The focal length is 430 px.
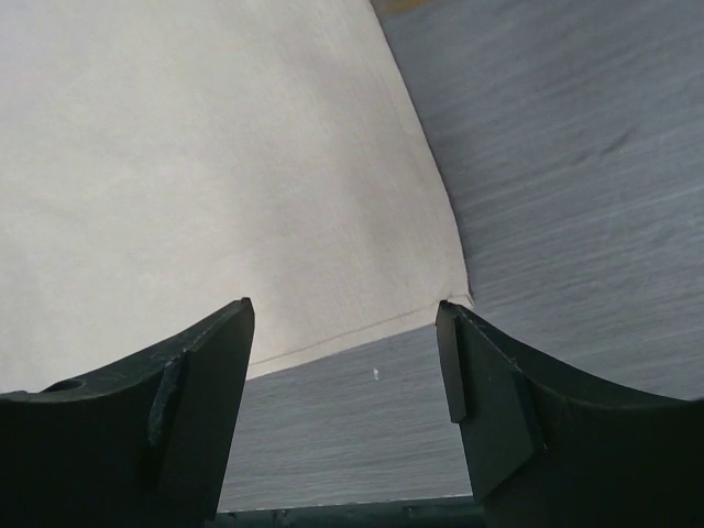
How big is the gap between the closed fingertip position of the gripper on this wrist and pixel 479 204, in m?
0.121

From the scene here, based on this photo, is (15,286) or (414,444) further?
(15,286)

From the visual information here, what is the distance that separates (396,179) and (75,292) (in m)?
0.290

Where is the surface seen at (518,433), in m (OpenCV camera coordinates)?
(0.032, 0.033, 0.082)

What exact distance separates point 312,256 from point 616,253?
0.169 meters

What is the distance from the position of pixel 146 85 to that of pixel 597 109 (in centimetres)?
27.1

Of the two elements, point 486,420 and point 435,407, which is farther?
point 435,407

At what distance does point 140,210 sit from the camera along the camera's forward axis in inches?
12.33

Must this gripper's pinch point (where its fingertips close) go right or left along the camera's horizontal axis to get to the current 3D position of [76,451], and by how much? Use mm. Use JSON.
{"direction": "left", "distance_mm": 34}

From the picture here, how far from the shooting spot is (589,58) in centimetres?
20.1

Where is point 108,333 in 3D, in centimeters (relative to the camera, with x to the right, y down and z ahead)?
(-20.4, 5.9, 35.6)

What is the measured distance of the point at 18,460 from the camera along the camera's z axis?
0.051 metres

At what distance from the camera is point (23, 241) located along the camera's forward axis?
36.4 centimetres

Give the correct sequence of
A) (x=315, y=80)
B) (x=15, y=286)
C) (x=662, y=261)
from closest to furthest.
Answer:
1. (x=662, y=261)
2. (x=315, y=80)
3. (x=15, y=286)

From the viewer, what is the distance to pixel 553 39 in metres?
0.204

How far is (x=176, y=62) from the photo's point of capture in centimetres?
27.3

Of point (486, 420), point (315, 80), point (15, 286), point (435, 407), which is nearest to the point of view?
point (486, 420)

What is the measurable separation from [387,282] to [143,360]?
18.3cm

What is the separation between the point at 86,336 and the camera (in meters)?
0.366

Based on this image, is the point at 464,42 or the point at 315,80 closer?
the point at 464,42

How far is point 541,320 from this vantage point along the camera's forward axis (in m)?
0.236

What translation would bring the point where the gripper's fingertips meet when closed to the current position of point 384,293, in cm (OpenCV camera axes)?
(2.2, 0.0, 11.5)

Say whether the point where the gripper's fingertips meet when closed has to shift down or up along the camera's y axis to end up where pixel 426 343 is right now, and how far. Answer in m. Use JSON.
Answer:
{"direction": "down", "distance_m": 0.031}

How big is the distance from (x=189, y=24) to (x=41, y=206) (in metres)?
0.201

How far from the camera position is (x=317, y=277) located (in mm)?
277

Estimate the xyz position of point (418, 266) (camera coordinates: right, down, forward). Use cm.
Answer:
(3.8, 0.2, 25.3)

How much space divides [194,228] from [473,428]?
245mm
